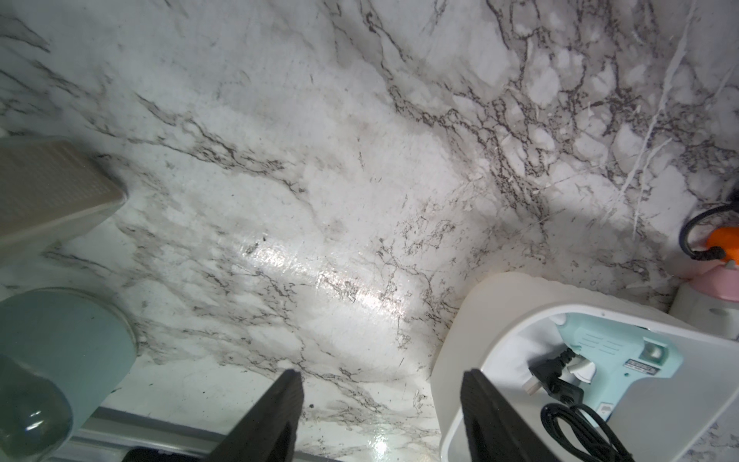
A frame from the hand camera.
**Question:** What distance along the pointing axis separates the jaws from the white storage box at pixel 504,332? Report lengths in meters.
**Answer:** about 0.053m

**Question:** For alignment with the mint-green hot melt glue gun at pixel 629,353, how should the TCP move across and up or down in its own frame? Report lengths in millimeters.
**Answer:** right: 209mm; down: 91mm

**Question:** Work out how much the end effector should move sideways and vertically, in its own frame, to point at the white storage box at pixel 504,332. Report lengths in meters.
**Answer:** right: 0.077m; down: 0.033m

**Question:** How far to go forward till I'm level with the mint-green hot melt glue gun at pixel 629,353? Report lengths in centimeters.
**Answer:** about 8.7cm

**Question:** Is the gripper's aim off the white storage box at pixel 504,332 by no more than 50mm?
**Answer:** no

